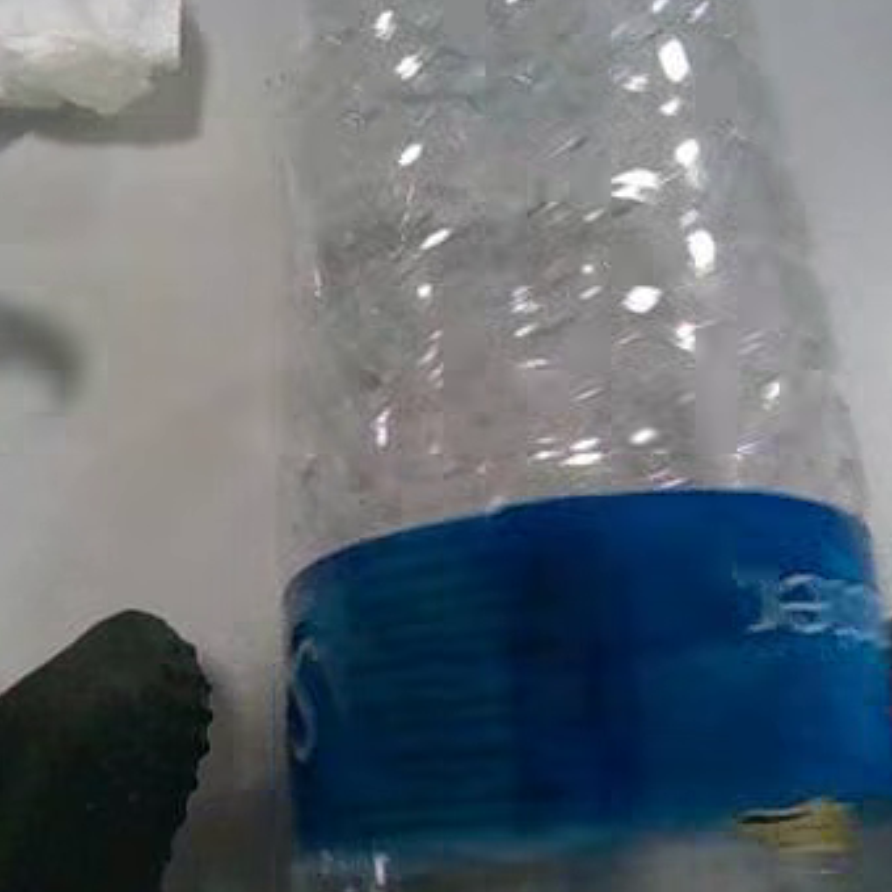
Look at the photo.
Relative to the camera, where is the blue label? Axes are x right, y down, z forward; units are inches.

(0.3, 0.2, 2.9)

